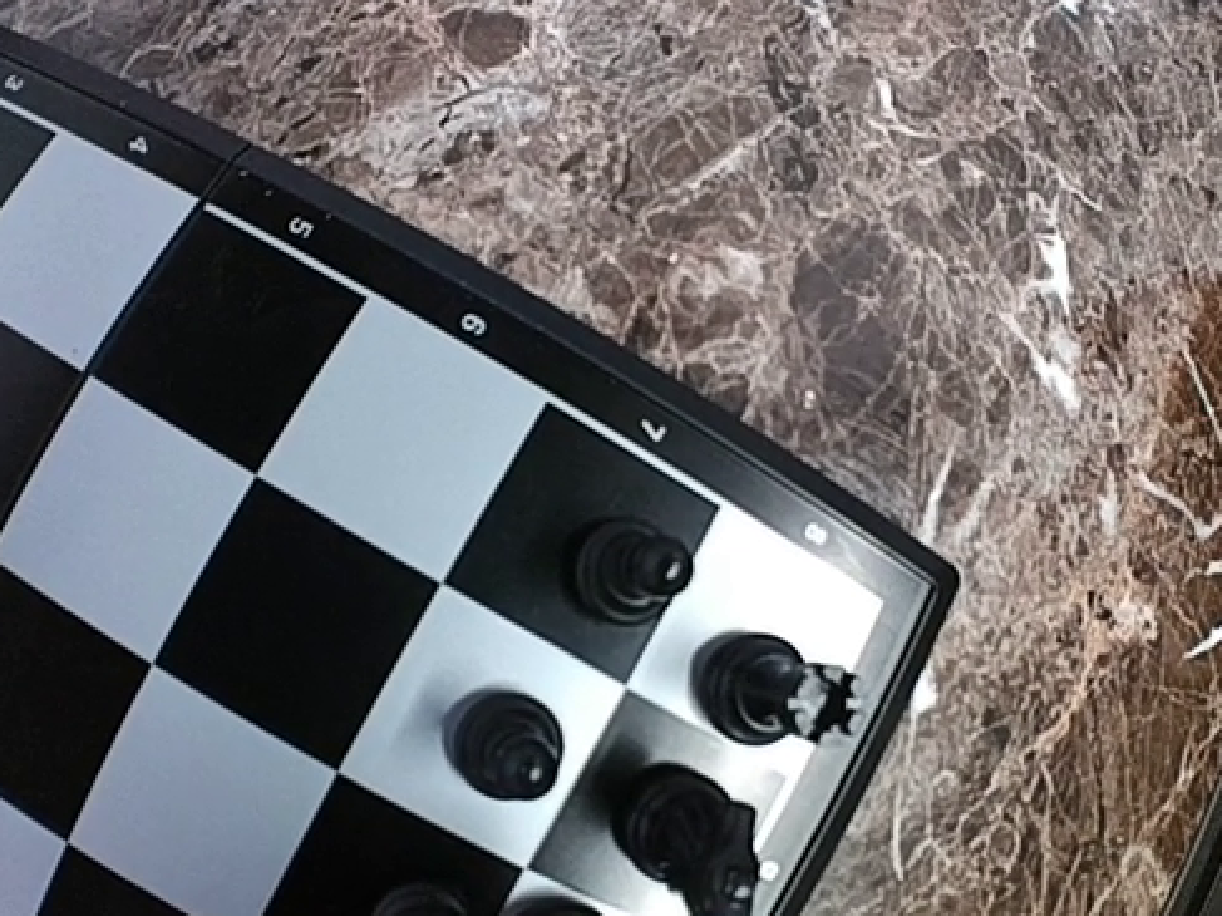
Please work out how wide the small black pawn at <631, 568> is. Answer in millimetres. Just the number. 16
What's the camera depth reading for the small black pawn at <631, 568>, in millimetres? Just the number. 123
